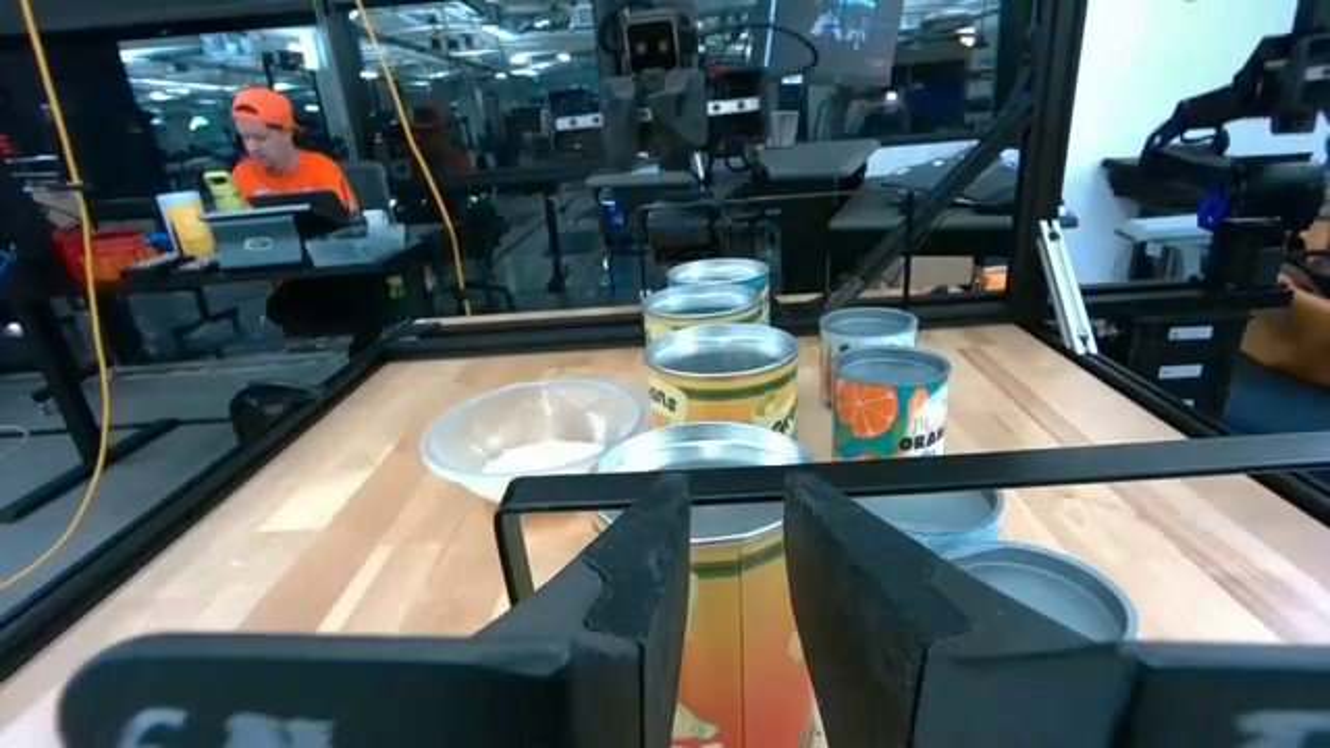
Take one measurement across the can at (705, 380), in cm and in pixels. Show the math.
Real size ≈ 6.2 cm
Edge pixels: (647, 380), (796, 380)
Size in pixels = 796 − 647 = 149 px
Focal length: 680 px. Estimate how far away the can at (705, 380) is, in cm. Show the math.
Depth = focal length × real size ÷ size in pixels = 680 × 6.2 ÷ 149 = 28.3 cm
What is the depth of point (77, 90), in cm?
315.2
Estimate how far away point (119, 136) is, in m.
3.23
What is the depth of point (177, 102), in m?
3.24
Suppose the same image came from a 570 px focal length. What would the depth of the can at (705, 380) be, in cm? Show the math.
Depth = focal length × real size ÷ size in pixels = 570 × 6.2 ÷ 149 = 23.7 cm
